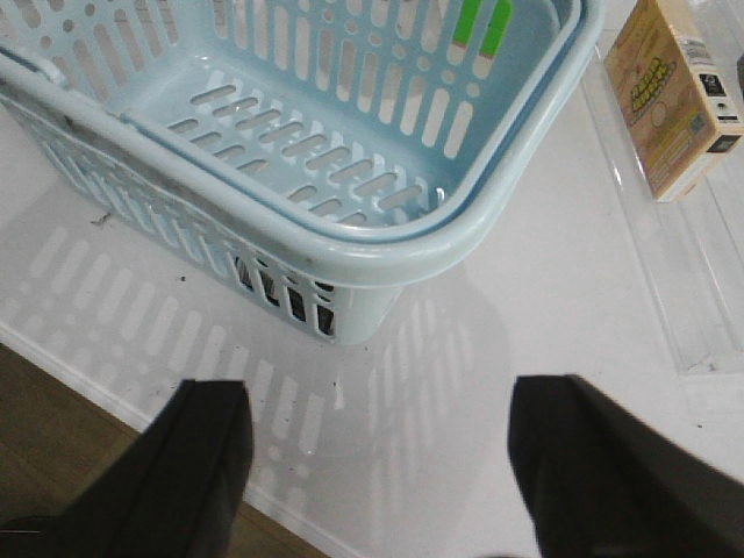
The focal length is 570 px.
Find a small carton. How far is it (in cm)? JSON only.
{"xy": [682, 119], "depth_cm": 41.9}
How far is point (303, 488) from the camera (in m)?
0.34
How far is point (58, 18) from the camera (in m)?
0.36
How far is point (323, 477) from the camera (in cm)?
34.0
